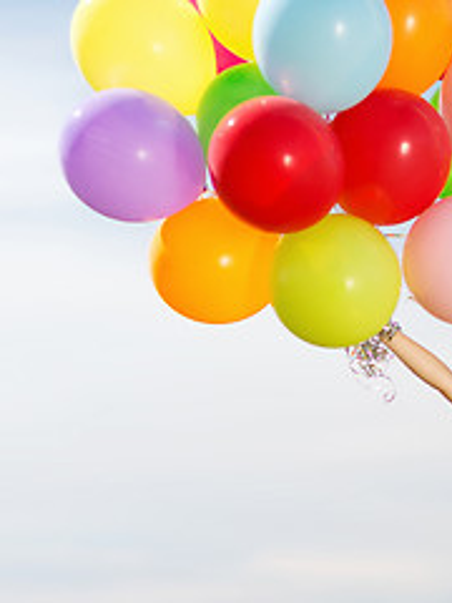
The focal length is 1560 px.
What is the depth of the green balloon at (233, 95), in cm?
545.3
